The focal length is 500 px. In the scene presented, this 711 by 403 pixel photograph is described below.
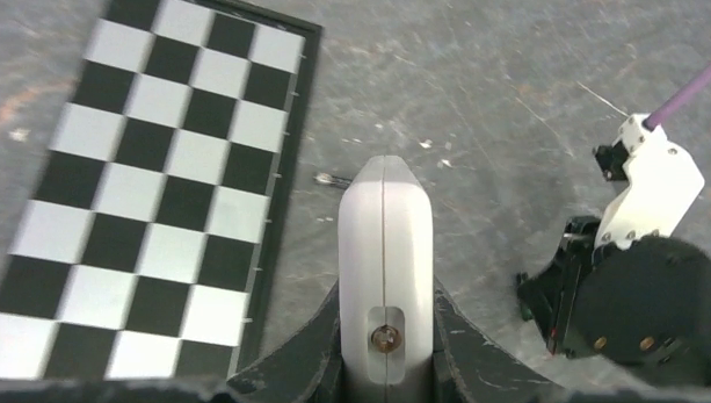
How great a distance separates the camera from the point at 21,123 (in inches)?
14.97

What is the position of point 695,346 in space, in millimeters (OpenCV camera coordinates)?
(138, 59, 189)

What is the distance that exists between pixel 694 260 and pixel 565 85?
37.0cm

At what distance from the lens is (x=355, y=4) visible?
19.32 inches

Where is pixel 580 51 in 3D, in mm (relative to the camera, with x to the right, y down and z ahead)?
(253, -168, 551)

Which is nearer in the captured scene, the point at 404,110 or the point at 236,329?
the point at 236,329

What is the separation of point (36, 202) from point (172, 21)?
163 mm

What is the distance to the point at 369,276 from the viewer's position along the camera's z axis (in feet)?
0.285

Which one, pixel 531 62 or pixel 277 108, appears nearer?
pixel 277 108

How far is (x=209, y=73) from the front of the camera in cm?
38.8

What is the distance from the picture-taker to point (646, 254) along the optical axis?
0.729 feet

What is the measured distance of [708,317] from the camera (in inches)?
7.26

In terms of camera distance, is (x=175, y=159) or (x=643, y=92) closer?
(x=175, y=159)

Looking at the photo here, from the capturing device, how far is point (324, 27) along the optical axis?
0.472 metres

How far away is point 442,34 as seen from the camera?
506 mm

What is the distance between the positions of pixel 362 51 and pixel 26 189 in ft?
0.954

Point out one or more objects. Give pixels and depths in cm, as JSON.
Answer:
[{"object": "remote control", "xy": [385, 246], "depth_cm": 8.6}]

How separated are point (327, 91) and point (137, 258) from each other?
0.214 metres
